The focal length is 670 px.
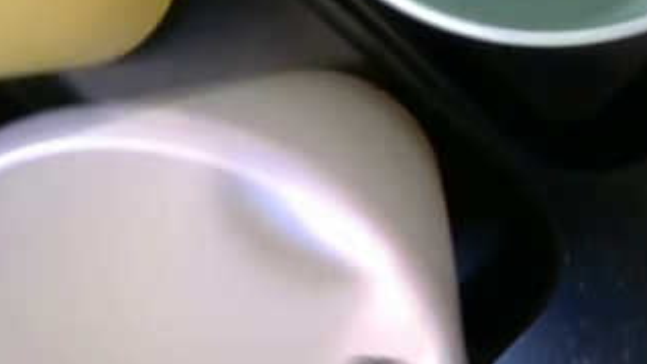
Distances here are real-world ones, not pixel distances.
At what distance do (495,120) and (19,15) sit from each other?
10.0 centimetres

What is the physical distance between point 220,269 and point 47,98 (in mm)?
76

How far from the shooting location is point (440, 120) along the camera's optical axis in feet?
0.530

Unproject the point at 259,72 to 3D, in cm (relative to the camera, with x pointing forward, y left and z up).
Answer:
(17.1, 1.5, 2.8)

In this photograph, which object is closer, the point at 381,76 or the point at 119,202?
the point at 119,202

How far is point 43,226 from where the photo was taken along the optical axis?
0.119 meters

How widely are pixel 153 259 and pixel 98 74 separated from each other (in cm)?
6.5

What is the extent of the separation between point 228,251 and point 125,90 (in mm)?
58

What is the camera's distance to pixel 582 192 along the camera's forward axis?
155mm

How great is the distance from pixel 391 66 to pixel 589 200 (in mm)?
59

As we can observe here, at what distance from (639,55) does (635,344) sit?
0.237 ft

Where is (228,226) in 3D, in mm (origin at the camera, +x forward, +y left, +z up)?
(149, 19, -10)

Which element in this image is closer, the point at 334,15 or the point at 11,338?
the point at 11,338

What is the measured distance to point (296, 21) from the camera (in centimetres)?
16.7

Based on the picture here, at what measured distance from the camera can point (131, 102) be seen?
0.580 feet

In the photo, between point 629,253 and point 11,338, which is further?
point 629,253

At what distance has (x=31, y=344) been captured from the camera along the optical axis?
11.8 centimetres

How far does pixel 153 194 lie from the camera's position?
0.452ft

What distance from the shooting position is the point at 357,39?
164mm

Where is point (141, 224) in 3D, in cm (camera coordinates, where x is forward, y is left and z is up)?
(13.6, 3.4, -0.8)

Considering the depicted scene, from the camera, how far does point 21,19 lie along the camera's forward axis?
12.6 cm
